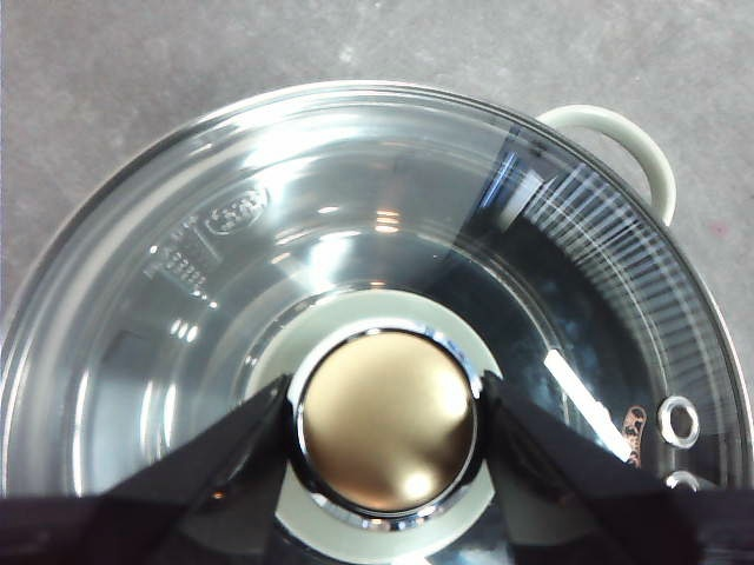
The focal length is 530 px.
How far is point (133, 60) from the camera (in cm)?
35.4
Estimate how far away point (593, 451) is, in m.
0.077
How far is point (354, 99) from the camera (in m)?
0.189
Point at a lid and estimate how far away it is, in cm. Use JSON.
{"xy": [325, 240], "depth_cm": 20.0}
